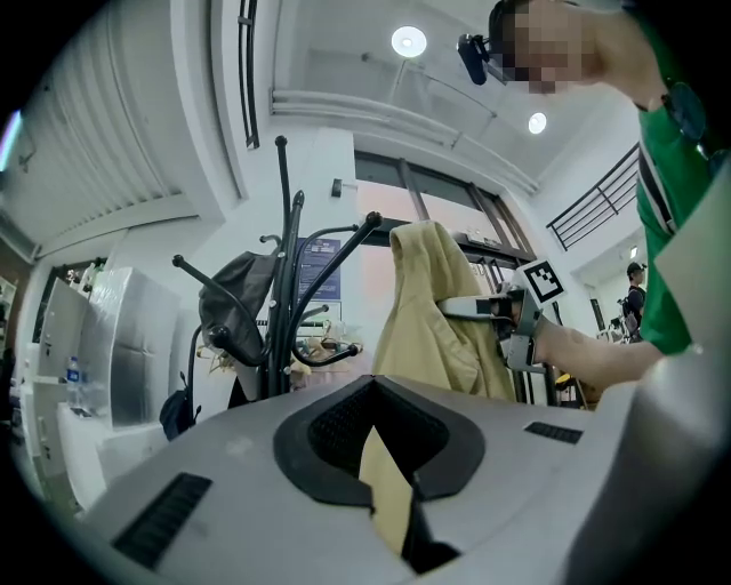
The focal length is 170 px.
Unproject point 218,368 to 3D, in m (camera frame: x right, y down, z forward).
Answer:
(-0.762, 0.389, 0.678)

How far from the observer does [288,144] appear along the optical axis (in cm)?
160.4

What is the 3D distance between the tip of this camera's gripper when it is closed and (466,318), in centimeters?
17.6

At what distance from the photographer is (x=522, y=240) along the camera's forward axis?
2680 millimetres

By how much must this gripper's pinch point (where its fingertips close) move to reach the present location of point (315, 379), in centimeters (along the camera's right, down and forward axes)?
(-25.0, 35.4, 62.7)

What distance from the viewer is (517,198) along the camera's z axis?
9.639 ft

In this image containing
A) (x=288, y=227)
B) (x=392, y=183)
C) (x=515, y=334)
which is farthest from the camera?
(x=392, y=183)

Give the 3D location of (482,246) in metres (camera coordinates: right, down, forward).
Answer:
(1.516, -0.615, 1.999)

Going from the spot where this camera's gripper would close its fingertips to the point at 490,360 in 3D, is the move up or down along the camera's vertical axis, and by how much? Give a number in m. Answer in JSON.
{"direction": "down", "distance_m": 0.043}

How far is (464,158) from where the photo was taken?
271.0 centimetres

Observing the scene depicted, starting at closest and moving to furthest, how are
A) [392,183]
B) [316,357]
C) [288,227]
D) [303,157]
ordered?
[288,227]
[316,357]
[303,157]
[392,183]

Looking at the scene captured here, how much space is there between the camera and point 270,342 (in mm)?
222

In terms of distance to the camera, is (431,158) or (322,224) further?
(431,158)

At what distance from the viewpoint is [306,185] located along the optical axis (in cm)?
134.9

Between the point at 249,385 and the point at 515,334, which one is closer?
the point at 515,334

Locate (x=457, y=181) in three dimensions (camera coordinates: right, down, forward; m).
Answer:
(1.853, -2.313, 2.974)

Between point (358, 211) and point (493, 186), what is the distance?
12.537 ft

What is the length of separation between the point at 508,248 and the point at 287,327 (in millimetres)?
3121

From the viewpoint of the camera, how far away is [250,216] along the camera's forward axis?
111.3 centimetres

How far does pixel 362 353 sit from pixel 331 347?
0.134 m

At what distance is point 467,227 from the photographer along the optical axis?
204.4cm

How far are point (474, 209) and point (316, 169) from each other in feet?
8.825

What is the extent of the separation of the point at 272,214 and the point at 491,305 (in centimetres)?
145.3

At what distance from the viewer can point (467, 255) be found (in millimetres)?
1928

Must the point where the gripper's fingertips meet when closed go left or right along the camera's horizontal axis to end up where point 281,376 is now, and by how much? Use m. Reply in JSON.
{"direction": "left", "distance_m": 0.130}

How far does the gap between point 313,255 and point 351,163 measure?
1334 millimetres

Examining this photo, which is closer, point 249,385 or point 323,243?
point 249,385
